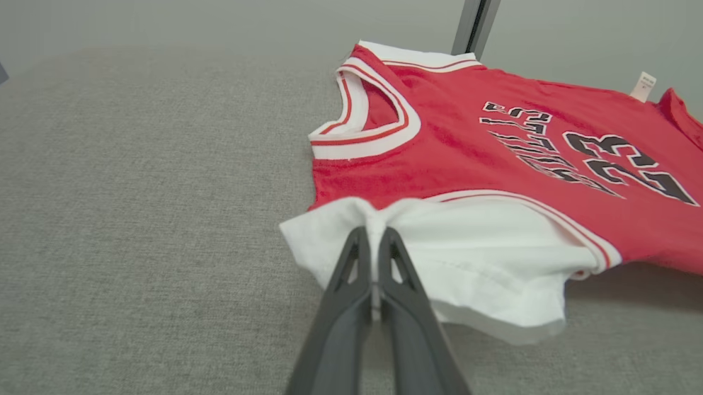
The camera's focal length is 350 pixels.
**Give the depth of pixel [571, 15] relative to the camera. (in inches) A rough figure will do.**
26 inches

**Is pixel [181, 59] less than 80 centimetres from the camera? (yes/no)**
Yes

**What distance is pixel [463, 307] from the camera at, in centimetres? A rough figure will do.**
10 centimetres

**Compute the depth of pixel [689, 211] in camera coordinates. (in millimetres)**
231 millimetres

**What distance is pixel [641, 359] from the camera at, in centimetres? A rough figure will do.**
17 centimetres

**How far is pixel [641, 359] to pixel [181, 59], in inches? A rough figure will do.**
19 inches

